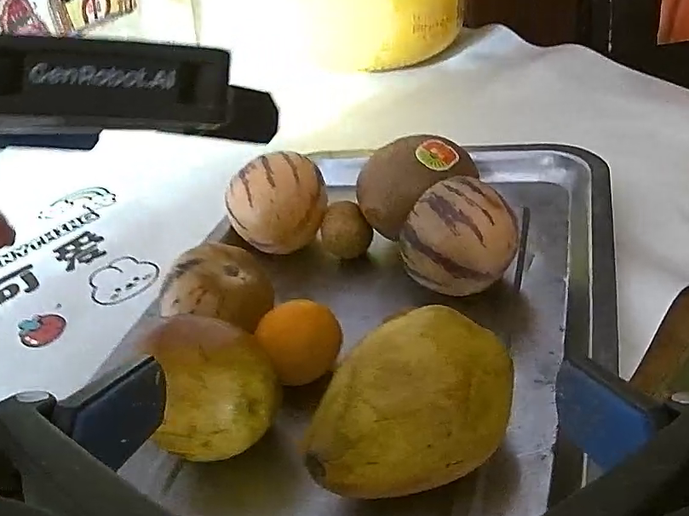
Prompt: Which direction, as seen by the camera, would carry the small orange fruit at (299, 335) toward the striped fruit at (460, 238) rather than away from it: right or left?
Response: right

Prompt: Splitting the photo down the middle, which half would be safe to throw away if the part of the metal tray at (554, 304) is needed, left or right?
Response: left

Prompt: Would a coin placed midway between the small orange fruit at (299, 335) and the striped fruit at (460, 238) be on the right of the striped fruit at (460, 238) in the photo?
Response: no

